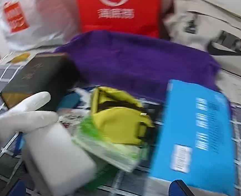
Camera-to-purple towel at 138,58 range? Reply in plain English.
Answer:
It's roughly 39.6 centimeters from the lens.
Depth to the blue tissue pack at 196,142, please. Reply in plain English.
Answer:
15.2 centimeters.
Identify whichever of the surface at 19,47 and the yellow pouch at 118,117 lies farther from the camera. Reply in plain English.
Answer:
I think the surface at 19,47.
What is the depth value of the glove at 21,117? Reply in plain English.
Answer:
About 16.1 centimeters.
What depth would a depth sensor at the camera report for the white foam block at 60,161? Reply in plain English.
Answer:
Close to 15.5 centimeters.
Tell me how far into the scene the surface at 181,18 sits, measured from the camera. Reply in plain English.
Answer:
The surface at 181,18 sits about 41.1 centimeters away.
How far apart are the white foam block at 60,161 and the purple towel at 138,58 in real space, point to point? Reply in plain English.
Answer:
Best guess: 30.5 centimeters.
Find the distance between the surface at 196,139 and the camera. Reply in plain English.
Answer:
Depth: 15.5 centimeters.
